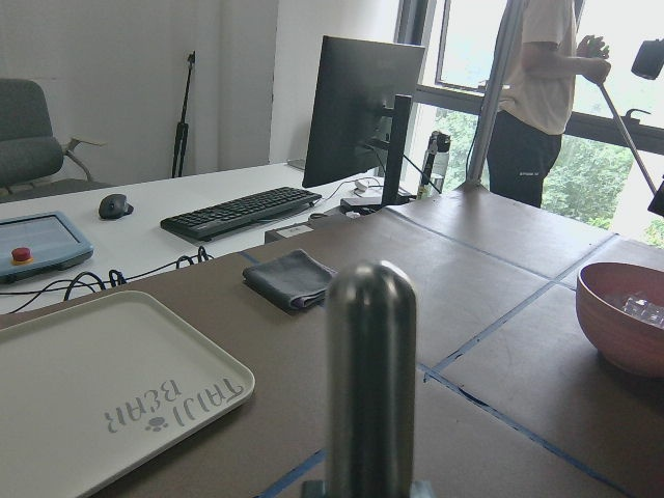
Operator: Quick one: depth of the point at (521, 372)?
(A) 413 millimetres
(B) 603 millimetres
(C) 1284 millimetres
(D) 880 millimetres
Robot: B
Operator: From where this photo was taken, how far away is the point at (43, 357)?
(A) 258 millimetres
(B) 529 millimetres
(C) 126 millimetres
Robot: B
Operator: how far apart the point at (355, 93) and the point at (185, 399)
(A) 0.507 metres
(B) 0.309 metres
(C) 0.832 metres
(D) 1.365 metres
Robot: C
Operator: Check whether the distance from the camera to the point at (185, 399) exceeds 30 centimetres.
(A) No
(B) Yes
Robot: B
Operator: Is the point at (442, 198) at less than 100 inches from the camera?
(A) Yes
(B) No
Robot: A
